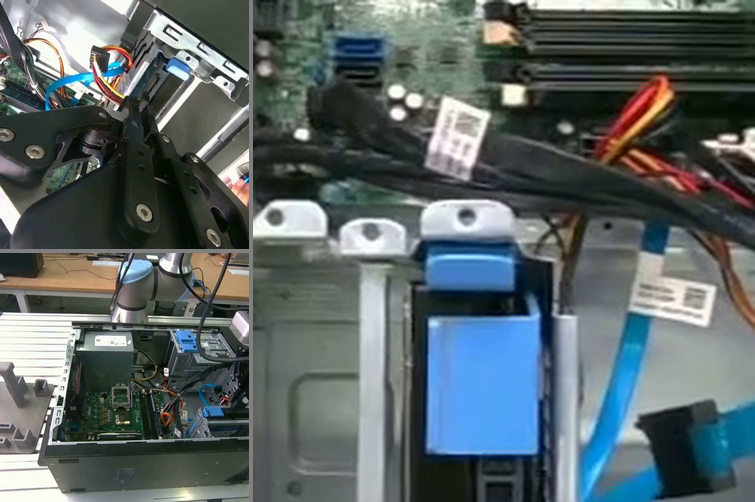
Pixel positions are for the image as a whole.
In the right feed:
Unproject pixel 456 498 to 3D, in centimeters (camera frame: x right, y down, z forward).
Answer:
(-0.9, 4.8, 17.4)

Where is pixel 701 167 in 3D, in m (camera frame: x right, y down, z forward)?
(0.058, -0.025, 0.268)

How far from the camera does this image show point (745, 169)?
0.922 feet

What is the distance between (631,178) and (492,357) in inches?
3.44

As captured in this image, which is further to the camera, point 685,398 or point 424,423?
point 685,398

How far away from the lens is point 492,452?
17.0cm

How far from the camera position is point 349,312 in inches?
12.69

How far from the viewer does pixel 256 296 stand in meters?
0.322

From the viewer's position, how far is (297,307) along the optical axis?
322 millimetres

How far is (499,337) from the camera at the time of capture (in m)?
0.171

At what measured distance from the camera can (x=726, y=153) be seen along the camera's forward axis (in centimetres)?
28.7

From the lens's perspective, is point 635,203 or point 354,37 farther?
point 354,37

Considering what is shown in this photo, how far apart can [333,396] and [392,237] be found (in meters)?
0.167

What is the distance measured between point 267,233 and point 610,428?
13.2cm

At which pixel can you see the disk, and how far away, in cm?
(483, 380), 17.0 cm

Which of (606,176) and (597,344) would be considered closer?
(606,176)

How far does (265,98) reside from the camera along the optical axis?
12.17 inches

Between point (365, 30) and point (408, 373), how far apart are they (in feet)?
0.566
